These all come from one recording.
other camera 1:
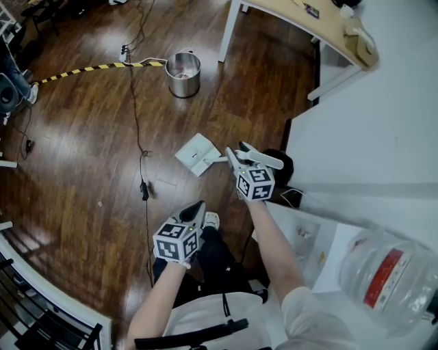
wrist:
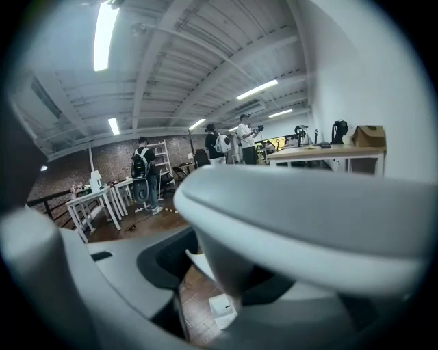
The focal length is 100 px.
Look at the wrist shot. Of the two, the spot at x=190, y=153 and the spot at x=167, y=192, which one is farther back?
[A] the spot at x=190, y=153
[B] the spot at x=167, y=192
A
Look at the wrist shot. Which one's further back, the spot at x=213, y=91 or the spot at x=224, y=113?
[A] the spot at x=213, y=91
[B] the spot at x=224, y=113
B
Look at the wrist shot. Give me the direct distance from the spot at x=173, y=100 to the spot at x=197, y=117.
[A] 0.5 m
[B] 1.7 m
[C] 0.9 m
B
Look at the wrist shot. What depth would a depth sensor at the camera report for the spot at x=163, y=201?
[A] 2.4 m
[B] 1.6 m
A
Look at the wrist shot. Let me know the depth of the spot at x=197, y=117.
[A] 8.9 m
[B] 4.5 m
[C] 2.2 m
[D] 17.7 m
B
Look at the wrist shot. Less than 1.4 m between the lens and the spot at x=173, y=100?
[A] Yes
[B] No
B
